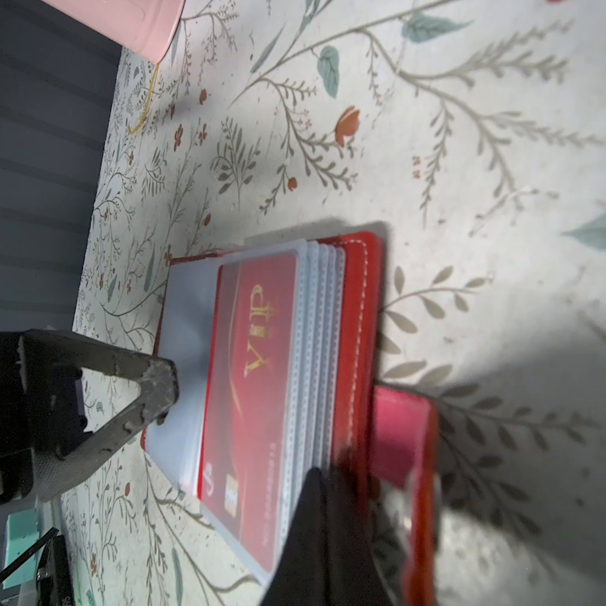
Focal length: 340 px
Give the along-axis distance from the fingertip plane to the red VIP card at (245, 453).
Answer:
1.0 centimetres
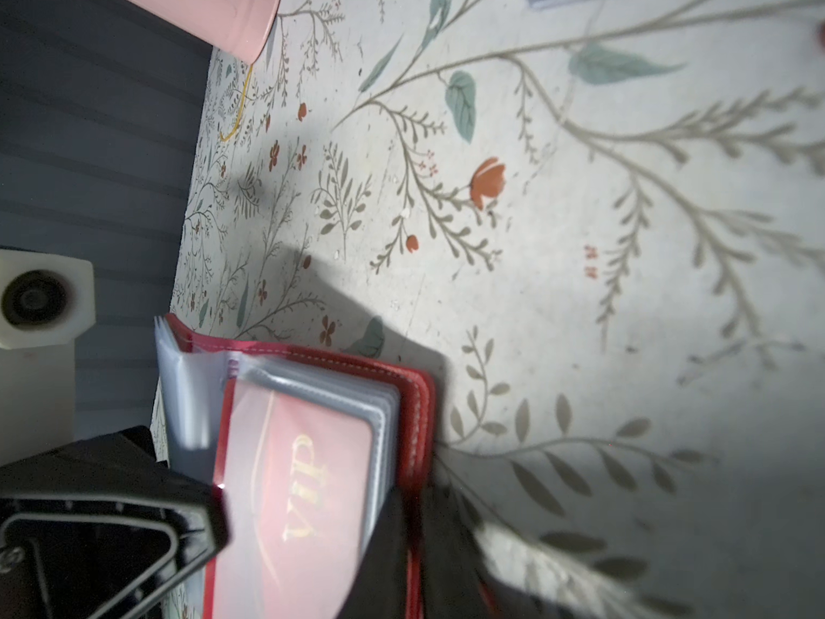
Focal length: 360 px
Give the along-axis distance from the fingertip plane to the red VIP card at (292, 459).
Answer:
1.1 centimetres
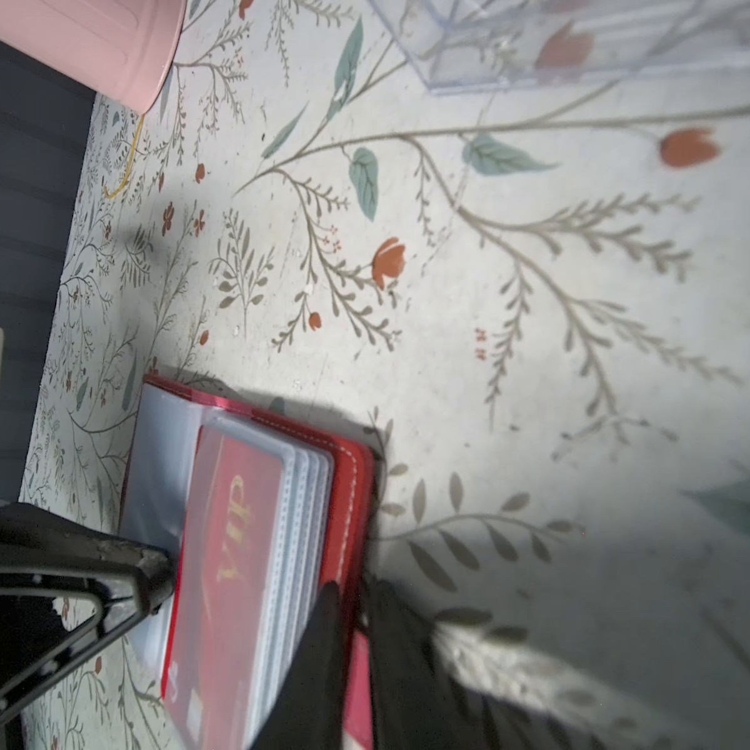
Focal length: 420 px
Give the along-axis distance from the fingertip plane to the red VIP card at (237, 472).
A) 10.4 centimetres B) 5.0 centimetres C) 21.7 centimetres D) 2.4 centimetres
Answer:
D
